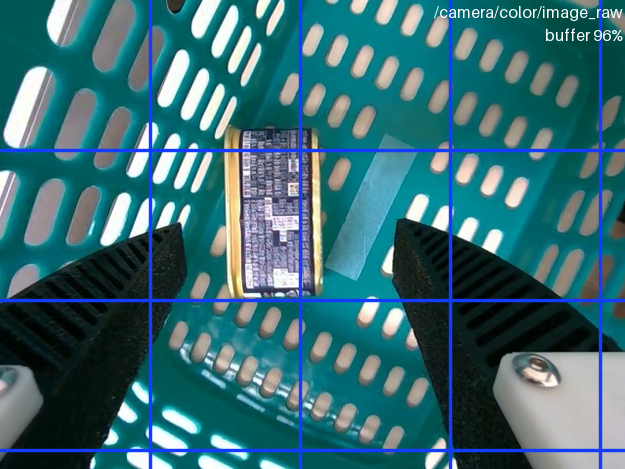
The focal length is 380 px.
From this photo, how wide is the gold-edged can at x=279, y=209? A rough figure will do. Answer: about 2 in
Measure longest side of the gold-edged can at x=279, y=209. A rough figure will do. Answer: about 4 in
